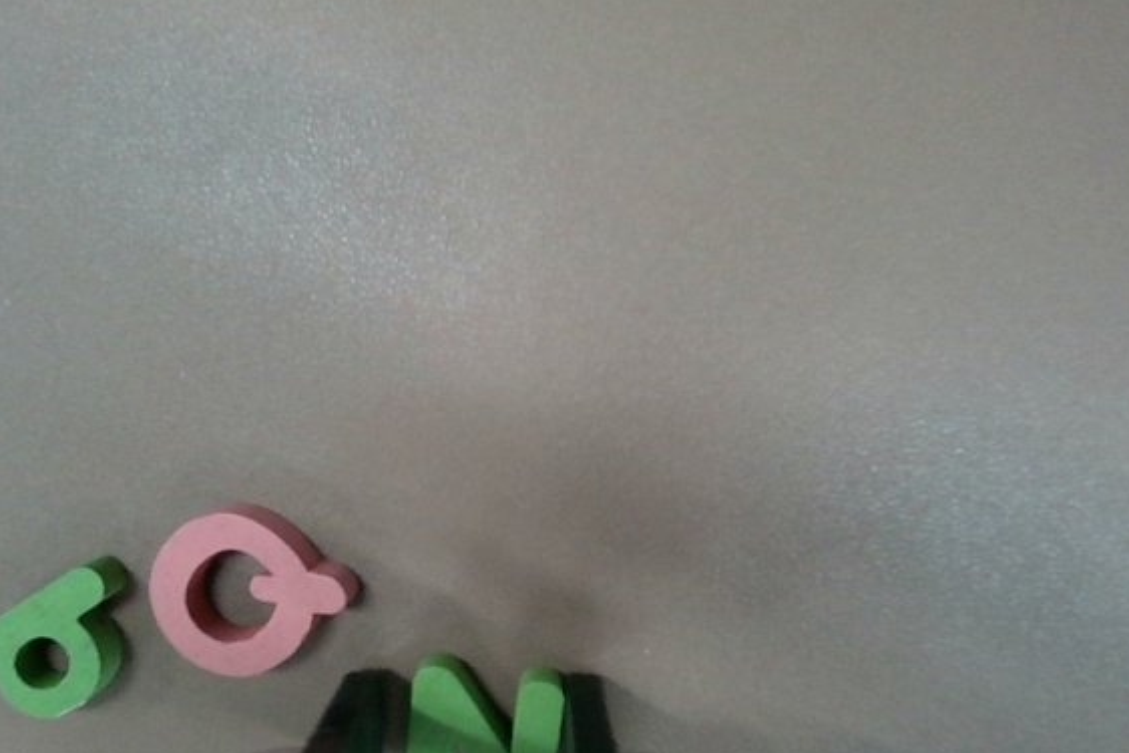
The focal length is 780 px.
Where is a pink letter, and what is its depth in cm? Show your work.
Position in the image: (306, 585)
Endpoints: (179, 651), (300, 530)
Apparent span = sqrt((300 - 179)^2 + (651 - 530)^2) = 171 px
Real span: about 3.4 cm
Depth = focal length * real span / apparent span = 780 * 3.4 / 171 = 15.5 cm
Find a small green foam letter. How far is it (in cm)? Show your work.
Position in the image: (61, 615)
Endpoints: (38, 593), (100, 689)
Apparent span = sqrt((100 - 38)^2 + (689 - 593)^2) = 114 px
Real span: about 2.3 cm
Depth = focal length * real span / apparent span = 780 * 2.3 / 114 = 15.7 cm
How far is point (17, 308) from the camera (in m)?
0.153
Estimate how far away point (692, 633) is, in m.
0.153
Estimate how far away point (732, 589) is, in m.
0.151
